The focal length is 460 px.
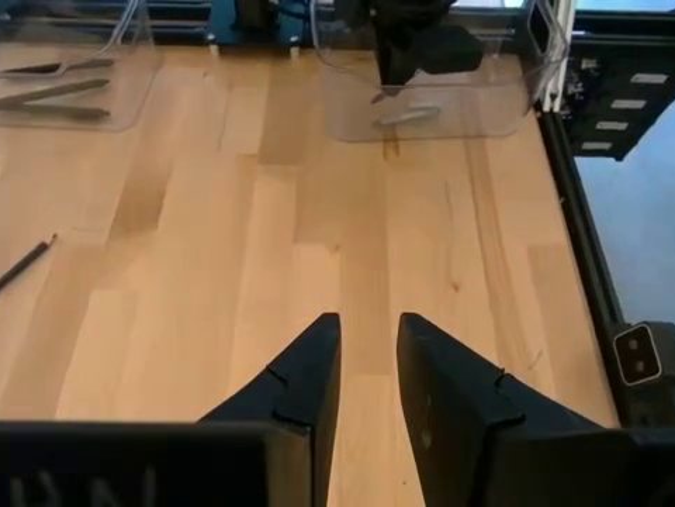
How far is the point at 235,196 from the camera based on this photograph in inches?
19.17

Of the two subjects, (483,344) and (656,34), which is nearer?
(483,344)

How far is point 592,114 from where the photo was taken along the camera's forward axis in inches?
26.85

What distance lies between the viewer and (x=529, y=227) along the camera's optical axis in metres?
0.477

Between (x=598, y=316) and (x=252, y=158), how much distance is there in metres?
0.387

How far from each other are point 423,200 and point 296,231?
5.56 inches

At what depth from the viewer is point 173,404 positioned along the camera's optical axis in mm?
378

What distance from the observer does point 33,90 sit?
0.550 meters

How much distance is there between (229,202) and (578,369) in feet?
1.222

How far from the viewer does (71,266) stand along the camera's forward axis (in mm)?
439

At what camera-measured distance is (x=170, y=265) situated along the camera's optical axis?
1.455ft

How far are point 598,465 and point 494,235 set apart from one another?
456 mm

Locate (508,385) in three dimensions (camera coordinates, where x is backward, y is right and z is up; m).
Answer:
(-0.070, 0.026, -0.020)

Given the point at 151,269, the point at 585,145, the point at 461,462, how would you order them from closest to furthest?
the point at 461,462 → the point at 151,269 → the point at 585,145

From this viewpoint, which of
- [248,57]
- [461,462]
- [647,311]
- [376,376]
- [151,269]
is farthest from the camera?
[647,311]

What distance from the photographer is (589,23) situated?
610mm

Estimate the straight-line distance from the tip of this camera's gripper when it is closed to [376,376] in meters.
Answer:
0.299

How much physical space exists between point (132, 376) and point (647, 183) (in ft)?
5.456

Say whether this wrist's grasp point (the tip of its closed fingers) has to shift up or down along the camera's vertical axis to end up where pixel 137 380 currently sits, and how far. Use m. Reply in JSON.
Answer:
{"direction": "down", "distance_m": 0.089}

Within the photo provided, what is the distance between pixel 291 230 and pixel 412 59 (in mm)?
211

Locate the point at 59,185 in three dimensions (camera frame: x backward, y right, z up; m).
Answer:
(-0.488, -0.303, 0.074)

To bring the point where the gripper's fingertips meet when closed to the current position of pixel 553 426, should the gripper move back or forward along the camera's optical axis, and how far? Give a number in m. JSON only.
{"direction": "back", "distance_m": 0.052}

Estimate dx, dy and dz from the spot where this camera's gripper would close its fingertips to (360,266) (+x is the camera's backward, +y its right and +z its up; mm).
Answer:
(-339, 14, 7)

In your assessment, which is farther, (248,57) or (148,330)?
(248,57)

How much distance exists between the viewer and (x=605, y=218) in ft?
4.671

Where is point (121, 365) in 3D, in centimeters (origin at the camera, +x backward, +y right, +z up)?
(-39.3, -19.0, -9.8)

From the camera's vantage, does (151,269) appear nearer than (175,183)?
Yes
